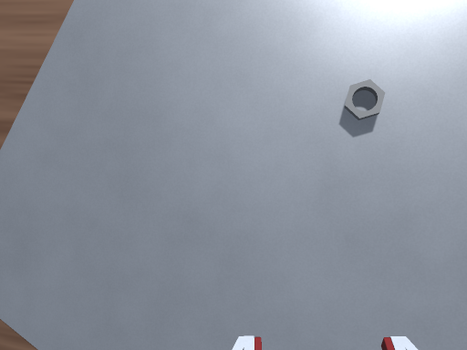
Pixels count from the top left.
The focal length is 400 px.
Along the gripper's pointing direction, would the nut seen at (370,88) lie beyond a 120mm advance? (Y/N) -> N
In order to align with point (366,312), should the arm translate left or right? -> right
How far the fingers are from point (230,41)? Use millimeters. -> 118mm
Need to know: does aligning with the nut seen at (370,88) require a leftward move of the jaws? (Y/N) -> N
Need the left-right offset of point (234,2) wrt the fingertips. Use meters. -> 0.03m to the left
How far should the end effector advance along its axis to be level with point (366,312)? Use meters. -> 0.03m
